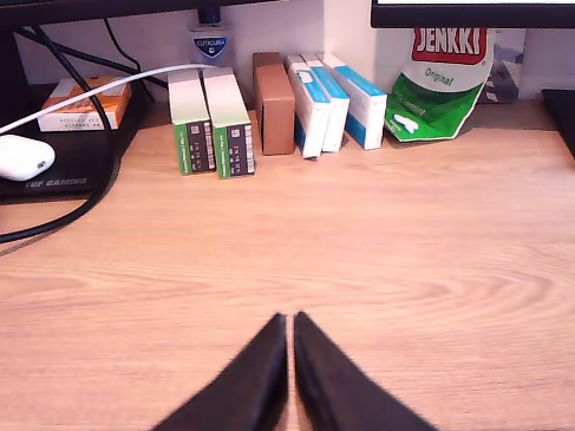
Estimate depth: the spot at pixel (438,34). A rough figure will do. 0.53 metres
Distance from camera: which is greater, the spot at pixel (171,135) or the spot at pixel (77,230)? the spot at pixel (171,135)
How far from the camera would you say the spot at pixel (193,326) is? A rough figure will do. 0.31 metres
